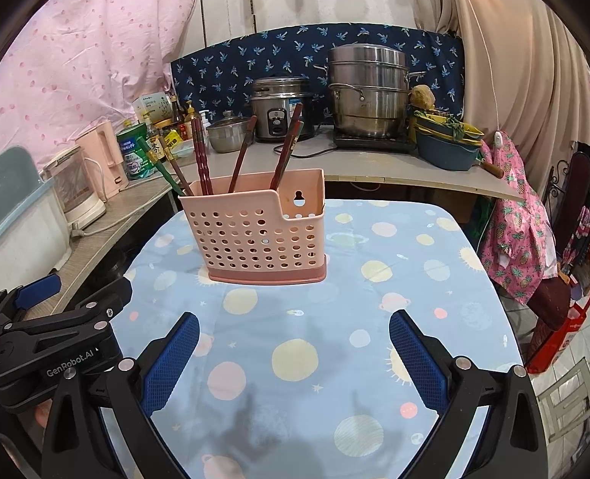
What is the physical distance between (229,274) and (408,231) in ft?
1.07

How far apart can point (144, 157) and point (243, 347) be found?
0.80 m

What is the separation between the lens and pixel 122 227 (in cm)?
41.4

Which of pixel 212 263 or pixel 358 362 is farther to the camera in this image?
pixel 212 263

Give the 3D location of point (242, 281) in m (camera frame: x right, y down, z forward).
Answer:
(-0.079, 0.062, 0.342)

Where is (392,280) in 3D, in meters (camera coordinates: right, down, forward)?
(0.142, 0.059, 0.318)

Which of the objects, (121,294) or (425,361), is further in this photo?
(121,294)

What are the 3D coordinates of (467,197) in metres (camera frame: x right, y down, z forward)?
(0.569, -0.146, 0.619)

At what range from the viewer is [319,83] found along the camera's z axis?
0.90m

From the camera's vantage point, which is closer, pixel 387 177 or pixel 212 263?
pixel 212 263

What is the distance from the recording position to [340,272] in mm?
344

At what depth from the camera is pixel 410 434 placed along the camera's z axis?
5.93 inches

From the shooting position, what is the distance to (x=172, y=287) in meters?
0.35

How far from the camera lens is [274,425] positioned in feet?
0.59

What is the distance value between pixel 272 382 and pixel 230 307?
125mm

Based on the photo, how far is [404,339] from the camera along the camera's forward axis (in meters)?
0.09

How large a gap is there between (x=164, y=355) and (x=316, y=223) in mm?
232

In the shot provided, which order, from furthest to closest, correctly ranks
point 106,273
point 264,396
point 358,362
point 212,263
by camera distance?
point 106,273, point 212,263, point 358,362, point 264,396

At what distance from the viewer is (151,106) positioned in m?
0.85

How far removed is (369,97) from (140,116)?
99.3 cm

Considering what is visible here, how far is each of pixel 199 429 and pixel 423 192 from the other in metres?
0.73

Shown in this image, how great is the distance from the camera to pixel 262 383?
22.0 centimetres

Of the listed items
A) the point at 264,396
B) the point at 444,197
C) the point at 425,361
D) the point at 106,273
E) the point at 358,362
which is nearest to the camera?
the point at 425,361
